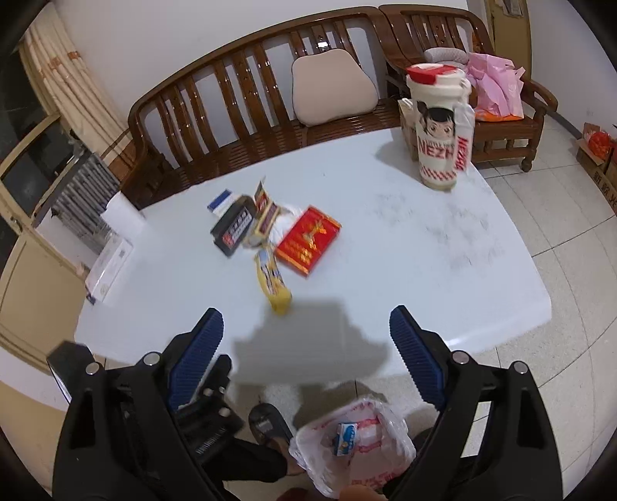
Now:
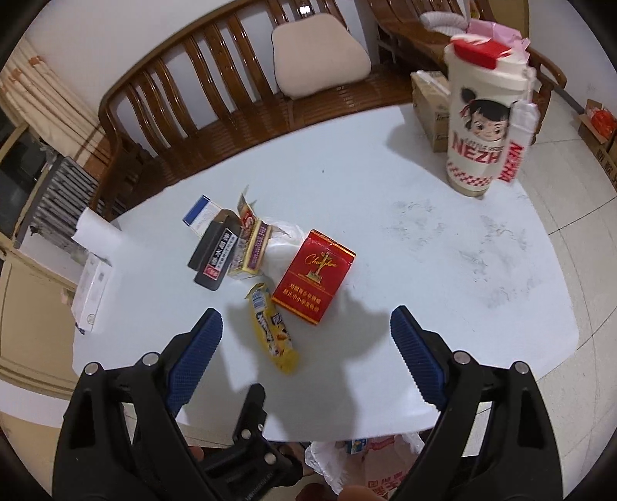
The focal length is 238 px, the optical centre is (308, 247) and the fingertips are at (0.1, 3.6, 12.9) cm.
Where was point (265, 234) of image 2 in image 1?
[275, 211]
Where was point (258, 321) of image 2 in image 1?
[261, 271]
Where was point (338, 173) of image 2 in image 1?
[335, 175]
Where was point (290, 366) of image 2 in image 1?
[283, 306]
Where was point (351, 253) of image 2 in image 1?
[338, 225]
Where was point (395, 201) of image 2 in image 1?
[377, 194]
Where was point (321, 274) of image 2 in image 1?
[314, 237]
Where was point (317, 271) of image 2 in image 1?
[311, 234]
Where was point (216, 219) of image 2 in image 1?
[237, 202]
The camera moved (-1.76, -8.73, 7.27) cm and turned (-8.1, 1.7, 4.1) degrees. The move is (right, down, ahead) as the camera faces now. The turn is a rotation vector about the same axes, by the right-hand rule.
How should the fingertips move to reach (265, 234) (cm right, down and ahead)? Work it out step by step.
Match in image 1: (275, 211)
Lens distortion: small
Corrected for the turn = (275, 211) rotated by (8.1, -1.7, -4.1) degrees = (263, 178)
Parallax in y = 178 − 234 = -56 px
Pixels from centre = 178 − 247 = -69 px
Depth = (focal length × move down − pixels from centre × move ahead) ÷ parallax = (238 × (-8.73) − (-69) × 7.27) ÷ (-56) = (-2077.74 − (-501.63)) ÷ (-56) = -1576.11 ÷ (-56) = 28.1 cm
Right of the camera = (x − centre x) × depth ÷ focal length = (265 − 308) × 28.1 ÷ 238 = -5.1 cm
Down from the camera = (y − centre y) × depth ÷ focal length = (234 − 247) × 28.1 ÷ 238 = -1.5 cm
From the fingertips = (right, down, depth) − fingertips = (-5.1, -1.5, 28.1) − (0.1, 3.6, 12.9) = (-5.2, -5.1, 15.2) cm
Between the fingers? no
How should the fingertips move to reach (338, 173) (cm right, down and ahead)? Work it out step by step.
Match in image 1: (335, 175)
Lens distortion: small
Corrected for the turn = (335, 175) rotated by (8.1, -1.7, -4.1) degrees = (322, 135)
Parallax in y = 135 − 173 = -38 px
Pixels from centre = 135 − 247 = -112 px
Depth = (focal length × move down − pixels from centre × move ahead) ÷ parallax = (238 × (-8.73) − (-112) × 7.27) ÷ (-38) = (-2077.74 − (-814.24)) ÷ (-38) = -1263.5 ÷ (-38) = 33.2 cm
Right of the camera ≈ 4.4 cm
Down from the camera ≈ -10.8 cm
From the fingertips = (right, down, depth) − fingertips = (4.4, -10.8, 33.2) − (0.1, 3.6, 12.9) = (4.3, -14.4, 20.3) cm
Between the fingers? no
